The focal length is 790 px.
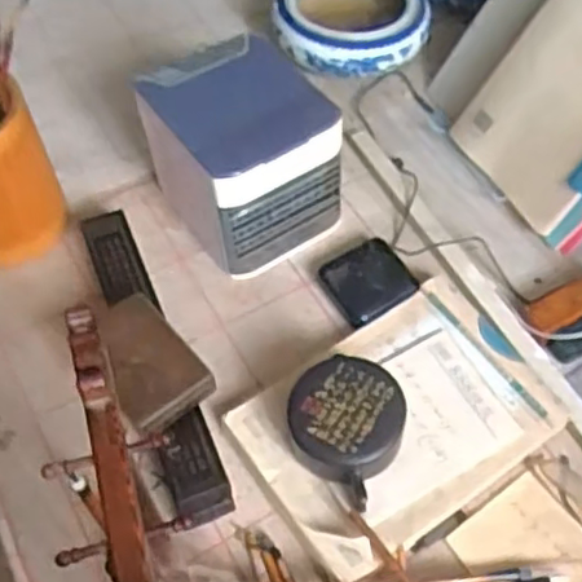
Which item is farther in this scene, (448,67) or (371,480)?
(448,67)

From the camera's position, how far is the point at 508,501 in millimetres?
696

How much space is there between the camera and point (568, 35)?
0.852 metres

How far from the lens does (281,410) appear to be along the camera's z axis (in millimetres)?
726

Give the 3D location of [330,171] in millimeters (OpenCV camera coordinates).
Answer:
(41, -123, 813)

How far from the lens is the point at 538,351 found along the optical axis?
773mm

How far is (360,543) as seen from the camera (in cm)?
64.6

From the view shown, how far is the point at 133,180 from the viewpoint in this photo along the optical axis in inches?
37.31

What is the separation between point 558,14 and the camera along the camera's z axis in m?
0.852

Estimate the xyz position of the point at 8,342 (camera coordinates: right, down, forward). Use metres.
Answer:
(-0.283, 0.051, 0.828)

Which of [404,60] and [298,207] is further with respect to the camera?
[404,60]

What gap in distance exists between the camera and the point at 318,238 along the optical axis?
0.874 m

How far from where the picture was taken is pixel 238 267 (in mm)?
842

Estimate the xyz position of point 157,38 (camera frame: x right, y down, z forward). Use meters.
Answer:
(-0.171, -0.327, 1.042)

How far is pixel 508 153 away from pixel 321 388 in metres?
0.403

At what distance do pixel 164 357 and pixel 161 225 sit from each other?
25.7cm

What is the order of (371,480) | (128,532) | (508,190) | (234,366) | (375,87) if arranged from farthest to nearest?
(375,87)
(508,190)
(234,366)
(371,480)
(128,532)

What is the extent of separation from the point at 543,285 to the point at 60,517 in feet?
1.737

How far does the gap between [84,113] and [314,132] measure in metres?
0.374

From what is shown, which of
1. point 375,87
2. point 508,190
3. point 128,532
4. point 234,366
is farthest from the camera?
point 375,87

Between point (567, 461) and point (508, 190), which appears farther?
point (508, 190)

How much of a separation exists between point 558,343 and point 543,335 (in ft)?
0.052

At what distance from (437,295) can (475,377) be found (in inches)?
3.89
